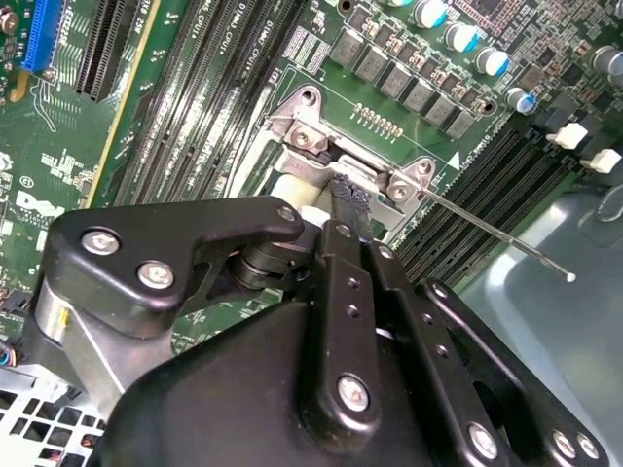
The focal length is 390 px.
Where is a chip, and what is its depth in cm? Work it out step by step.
Pixel: (375, 60)
Endpoints: (363, 79), (380, 51)
Apparent size = sqrt((380 - 363)^2 + (79 - 51)^2) = 33 px
Real size: about 1.0 cm
Depth = focal length * real size / apparent size = 390 * 1.0 / 33 = 11.8 cm
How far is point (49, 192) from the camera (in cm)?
16.0
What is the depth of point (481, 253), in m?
0.184
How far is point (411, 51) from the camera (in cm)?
13.4
